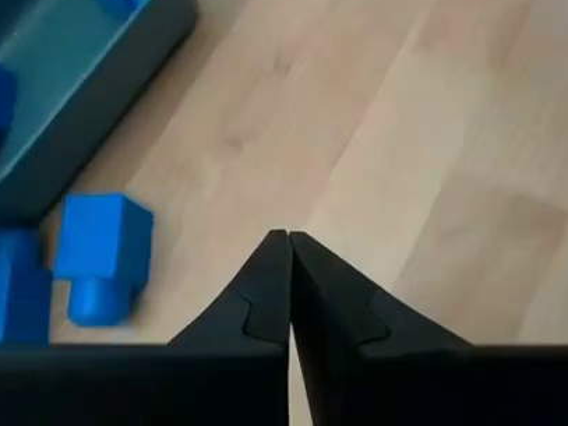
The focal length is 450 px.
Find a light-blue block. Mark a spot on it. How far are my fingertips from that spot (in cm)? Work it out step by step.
Where the fingertips would meet: at (285, 258), depth ≈ 11.0 cm
Light-blue block: at (105, 242), depth ≈ 20.4 cm
Ahead = object depth − fingertip depth = 20.4 − 11.0 = 9.4 cm
Right of the fingertips ≈ -7.3 cm
Down from the fingertips ≈ 1.0 cm
Distance = √(ahead² + right² + down²) = √(9.4² + (-7.3)² + 1.0²) = 11.9 cm
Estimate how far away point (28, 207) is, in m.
0.228
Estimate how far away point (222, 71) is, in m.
0.256
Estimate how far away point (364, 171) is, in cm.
21.5
